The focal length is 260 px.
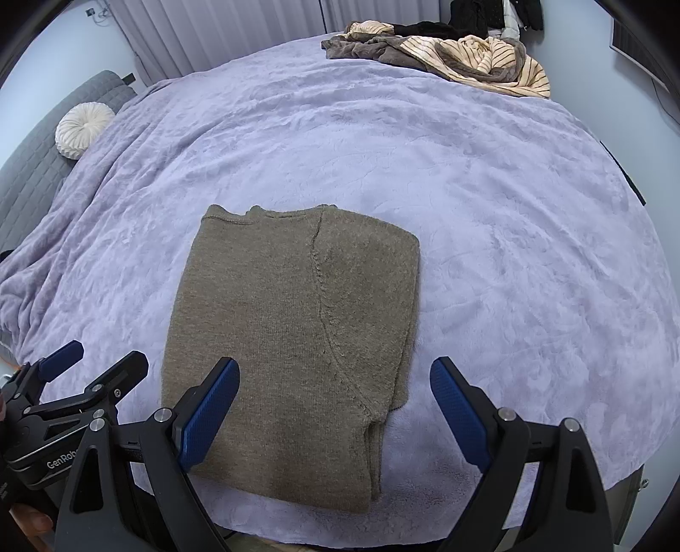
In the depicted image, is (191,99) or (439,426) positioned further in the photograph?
(191,99)

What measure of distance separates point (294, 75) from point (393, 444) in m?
0.799

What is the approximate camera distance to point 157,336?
27.1 cm

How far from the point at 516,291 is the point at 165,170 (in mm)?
691

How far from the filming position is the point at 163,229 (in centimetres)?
36.4

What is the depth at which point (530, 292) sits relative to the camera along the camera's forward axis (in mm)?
206

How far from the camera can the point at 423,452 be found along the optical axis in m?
0.159

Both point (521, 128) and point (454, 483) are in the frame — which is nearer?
point (454, 483)

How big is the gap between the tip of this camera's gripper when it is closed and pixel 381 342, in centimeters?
8.6

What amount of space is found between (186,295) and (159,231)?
0.219 metres

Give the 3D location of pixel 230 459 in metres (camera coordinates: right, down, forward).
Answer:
(-0.086, 0.143, 0.174)

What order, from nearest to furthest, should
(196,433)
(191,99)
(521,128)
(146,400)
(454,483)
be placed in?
1. (196,433)
2. (454,483)
3. (146,400)
4. (521,128)
5. (191,99)

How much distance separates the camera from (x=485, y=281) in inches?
8.60

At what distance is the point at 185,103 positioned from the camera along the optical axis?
701 mm

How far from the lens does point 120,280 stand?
339 millimetres

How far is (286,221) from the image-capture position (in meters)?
0.275

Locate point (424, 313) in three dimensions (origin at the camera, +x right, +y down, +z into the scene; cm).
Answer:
(7.9, 2.0, 21.6)

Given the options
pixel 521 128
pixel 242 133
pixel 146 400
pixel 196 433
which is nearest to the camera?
pixel 196 433

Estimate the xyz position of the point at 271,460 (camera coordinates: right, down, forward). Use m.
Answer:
(-0.048, 0.135, 0.170)

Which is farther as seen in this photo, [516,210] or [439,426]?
[516,210]

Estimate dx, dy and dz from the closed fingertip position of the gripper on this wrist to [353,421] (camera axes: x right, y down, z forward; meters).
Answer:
(0.015, 0.063, 0.050)

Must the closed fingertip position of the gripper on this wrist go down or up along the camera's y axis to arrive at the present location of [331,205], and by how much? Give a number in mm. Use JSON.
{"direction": "up", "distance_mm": 130}

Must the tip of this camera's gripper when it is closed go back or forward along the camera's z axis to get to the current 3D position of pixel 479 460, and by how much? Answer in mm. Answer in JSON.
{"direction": "back", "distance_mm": 63}

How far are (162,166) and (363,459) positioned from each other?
67.7cm

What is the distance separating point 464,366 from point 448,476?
0.090 m

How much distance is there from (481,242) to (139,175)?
759mm

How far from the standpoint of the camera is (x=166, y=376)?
202 mm
